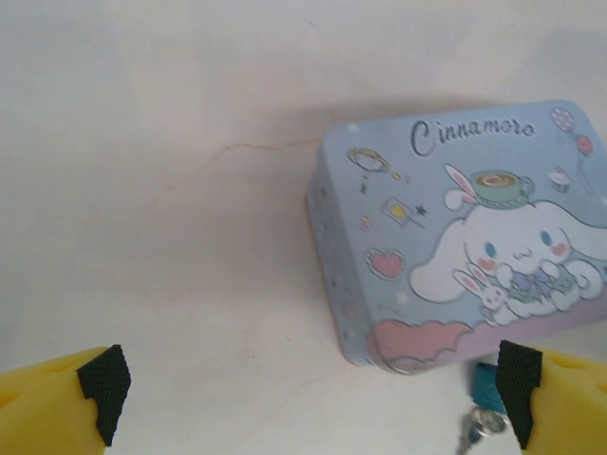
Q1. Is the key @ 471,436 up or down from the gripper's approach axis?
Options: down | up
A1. down

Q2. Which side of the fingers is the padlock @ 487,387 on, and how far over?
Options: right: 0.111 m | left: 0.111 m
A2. right: 0.111 m

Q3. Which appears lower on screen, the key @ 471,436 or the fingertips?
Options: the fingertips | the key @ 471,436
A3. the key @ 471,436

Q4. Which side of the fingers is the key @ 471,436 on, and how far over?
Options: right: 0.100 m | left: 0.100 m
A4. right: 0.100 m

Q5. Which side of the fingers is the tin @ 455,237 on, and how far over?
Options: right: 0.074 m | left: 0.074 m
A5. right: 0.074 m

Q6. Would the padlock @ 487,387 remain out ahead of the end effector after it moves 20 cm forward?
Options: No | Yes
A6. No

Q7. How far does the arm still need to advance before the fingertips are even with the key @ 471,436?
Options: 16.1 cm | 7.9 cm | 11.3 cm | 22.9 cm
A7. 7.9 cm

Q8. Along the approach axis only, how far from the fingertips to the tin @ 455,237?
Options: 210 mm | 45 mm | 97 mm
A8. 97 mm

